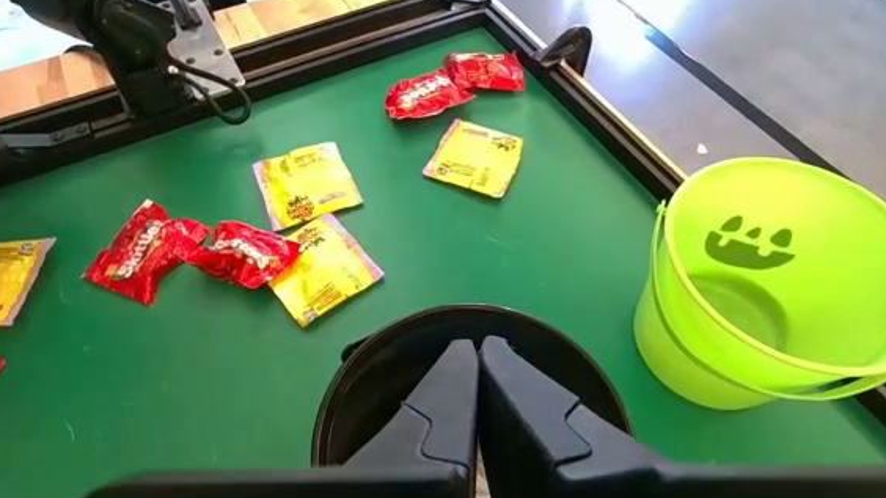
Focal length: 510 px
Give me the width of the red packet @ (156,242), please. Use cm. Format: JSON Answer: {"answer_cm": 7}
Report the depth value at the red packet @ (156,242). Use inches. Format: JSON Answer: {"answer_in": 16}
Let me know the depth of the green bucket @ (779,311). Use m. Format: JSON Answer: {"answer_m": 0.38}
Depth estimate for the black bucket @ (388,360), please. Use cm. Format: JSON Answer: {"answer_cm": 28}
